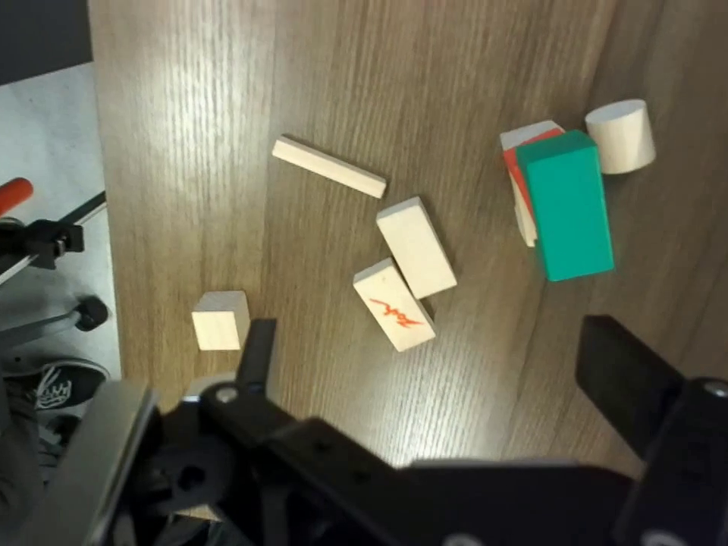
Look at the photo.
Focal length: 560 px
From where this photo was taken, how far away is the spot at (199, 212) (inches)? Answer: 14.3
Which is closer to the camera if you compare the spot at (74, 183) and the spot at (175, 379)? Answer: spot at (175, 379)
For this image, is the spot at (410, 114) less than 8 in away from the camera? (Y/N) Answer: N
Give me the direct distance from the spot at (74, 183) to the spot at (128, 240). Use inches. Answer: 32.0
